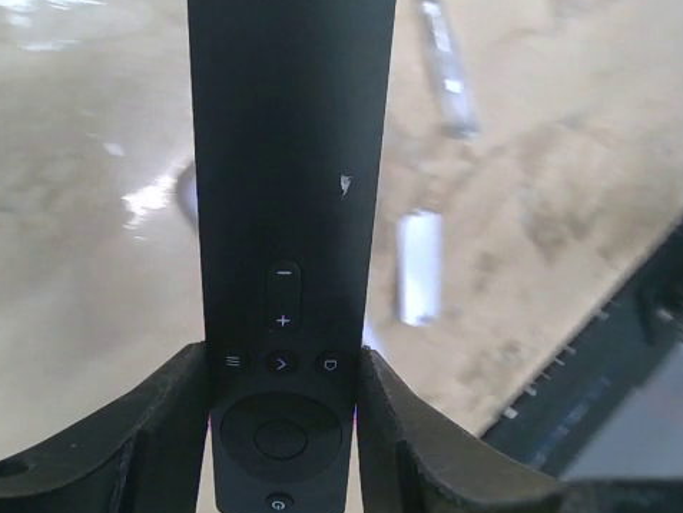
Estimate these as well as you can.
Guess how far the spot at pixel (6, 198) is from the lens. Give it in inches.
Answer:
7.1in
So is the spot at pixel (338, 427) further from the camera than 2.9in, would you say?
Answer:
yes
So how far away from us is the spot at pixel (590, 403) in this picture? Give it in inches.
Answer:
18.4in
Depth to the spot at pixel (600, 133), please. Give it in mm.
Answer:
385mm
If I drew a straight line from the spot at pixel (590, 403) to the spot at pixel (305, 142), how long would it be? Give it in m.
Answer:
0.439m
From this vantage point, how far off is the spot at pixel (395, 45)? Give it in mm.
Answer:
263mm
